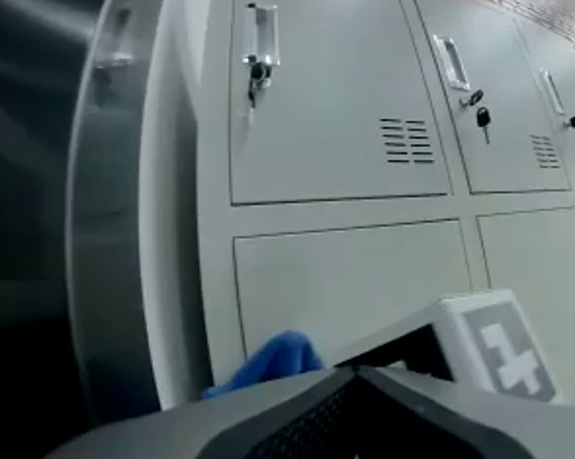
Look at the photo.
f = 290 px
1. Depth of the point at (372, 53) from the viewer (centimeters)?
Approximately 34.0 centimeters
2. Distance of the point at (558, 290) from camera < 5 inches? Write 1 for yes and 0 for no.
0
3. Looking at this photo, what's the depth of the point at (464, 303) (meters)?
Approximately 0.109 meters
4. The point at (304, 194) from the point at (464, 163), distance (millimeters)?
Approximately 218 millimeters
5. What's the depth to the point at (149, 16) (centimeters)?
Approximately 17.2 centimeters
